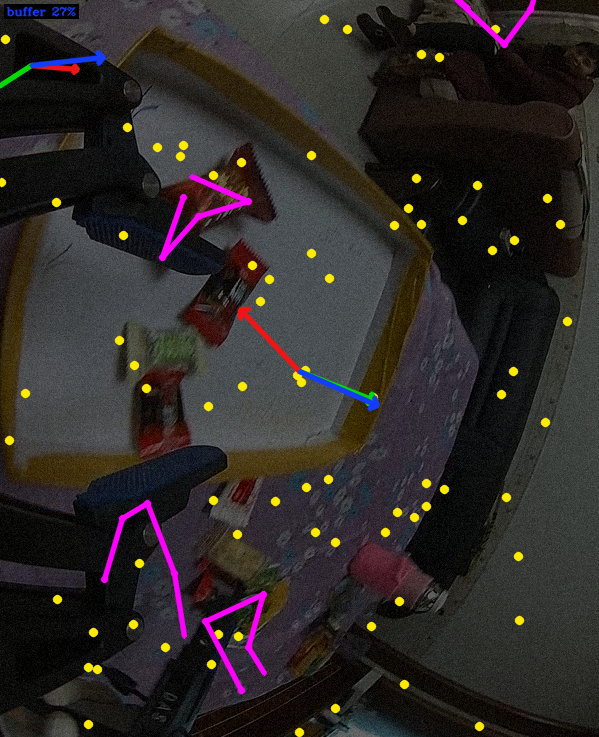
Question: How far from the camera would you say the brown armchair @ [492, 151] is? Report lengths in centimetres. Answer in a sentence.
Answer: The depth is 92.1 centimeters.

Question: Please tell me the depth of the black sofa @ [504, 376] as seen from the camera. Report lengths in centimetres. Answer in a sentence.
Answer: The depth is 135.4 centimeters.

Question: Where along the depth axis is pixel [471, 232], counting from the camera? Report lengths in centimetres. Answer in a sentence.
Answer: That's 111.9 centimeters.

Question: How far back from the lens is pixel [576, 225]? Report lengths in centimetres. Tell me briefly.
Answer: Maybe 99.7 centimeters.

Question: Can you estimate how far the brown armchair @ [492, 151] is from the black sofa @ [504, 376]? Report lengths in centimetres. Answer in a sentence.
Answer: That's roughly 95.3 centimeters.

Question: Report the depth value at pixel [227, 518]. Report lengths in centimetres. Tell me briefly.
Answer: Around 27.5 centimeters.

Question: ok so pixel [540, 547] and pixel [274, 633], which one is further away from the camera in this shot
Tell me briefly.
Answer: Pixel [540, 547], I'd say.

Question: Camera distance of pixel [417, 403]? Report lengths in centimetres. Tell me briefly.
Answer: Maybe 51.1 centimeters.

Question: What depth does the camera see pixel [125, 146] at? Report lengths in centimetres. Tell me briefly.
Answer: Looks like 6.5 centimeters.

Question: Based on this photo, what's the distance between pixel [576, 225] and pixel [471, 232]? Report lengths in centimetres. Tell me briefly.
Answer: About 51.1 centimeters.

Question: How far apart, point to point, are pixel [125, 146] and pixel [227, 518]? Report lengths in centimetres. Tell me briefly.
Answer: 27.9 centimeters or so.

